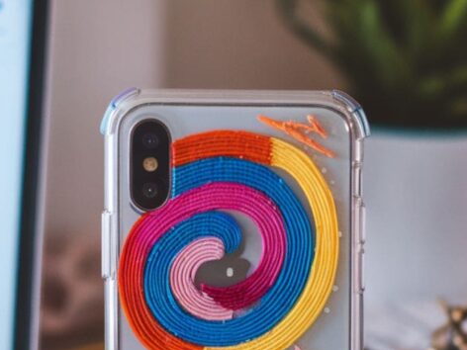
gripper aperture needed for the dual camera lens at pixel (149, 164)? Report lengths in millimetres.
11 mm
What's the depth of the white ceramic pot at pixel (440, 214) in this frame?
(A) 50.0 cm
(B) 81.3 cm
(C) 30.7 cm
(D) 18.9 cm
(B) 81.3 cm
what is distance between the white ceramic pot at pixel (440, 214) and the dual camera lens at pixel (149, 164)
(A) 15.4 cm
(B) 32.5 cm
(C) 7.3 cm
(B) 32.5 cm
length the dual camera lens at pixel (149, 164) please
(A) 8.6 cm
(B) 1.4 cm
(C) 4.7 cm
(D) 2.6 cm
(D) 2.6 cm
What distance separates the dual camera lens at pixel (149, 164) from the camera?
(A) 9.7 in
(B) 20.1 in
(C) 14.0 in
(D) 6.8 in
(B) 20.1 in
